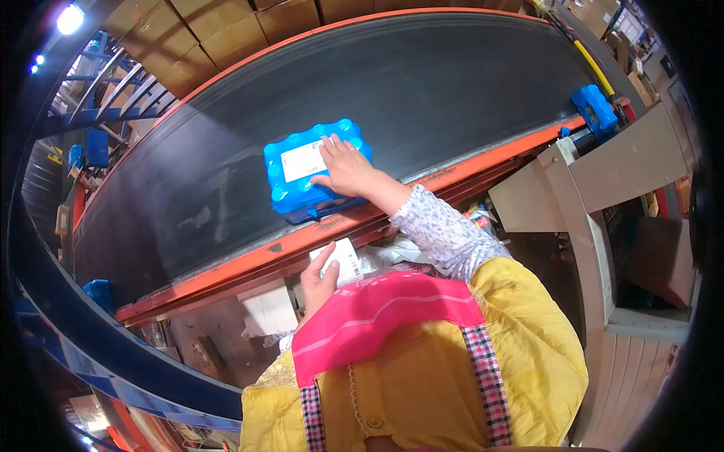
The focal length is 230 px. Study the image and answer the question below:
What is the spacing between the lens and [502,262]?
24.9 centimetres

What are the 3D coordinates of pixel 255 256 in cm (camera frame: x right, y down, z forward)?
(-28.3, 11.4, 60.6)

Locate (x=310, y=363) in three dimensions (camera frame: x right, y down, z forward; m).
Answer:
(-0.052, 0.172, 0.228)

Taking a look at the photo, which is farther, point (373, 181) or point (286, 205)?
point (286, 205)

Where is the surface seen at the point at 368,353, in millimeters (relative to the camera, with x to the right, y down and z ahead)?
(13, 143, 212)

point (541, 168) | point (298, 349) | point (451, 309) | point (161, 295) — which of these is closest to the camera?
point (451, 309)

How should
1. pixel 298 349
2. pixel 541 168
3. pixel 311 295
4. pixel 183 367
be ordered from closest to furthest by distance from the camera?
pixel 298 349 < pixel 311 295 < pixel 183 367 < pixel 541 168

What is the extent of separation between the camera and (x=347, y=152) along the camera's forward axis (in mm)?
452

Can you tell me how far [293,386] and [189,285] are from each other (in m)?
0.648

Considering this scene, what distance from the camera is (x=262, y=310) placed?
1.251m

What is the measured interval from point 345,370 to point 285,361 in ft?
0.340

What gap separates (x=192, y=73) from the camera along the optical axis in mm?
720

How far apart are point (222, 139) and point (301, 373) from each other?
0.812 m

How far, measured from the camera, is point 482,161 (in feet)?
2.076

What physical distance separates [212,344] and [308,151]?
1744 mm

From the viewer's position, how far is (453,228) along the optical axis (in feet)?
1.098

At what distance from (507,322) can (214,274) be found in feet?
2.445

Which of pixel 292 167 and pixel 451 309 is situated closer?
pixel 451 309

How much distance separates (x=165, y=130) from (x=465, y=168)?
1282mm

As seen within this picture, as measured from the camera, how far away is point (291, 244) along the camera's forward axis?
60.7 centimetres

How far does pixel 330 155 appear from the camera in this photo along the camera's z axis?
45.7 cm

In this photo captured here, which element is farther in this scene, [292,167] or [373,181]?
[292,167]

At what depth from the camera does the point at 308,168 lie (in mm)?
484
